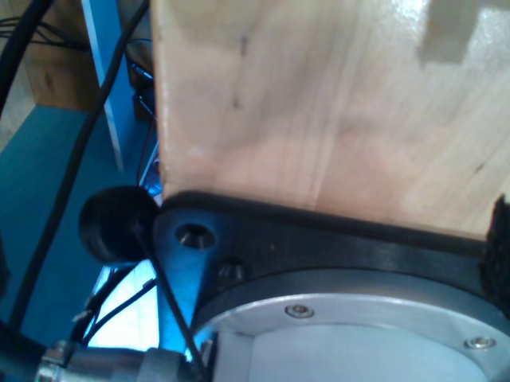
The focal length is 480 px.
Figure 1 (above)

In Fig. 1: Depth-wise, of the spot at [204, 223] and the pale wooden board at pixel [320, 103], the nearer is the pale wooden board at pixel [320, 103].
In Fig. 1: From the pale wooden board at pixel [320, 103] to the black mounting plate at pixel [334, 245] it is 4.1 centimetres.
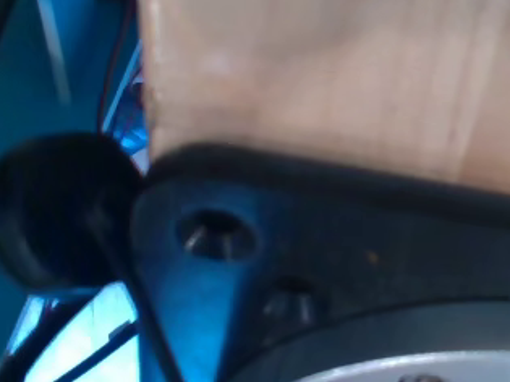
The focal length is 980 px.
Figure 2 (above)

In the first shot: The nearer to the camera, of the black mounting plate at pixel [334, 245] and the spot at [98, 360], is the black mounting plate at pixel [334, 245].
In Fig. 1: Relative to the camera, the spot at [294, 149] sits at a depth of 11.2 centimetres.
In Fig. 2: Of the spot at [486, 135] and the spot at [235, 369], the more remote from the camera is the spot at [235, 369].
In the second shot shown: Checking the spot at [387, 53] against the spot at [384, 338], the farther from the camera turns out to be the spot at [384, 338].
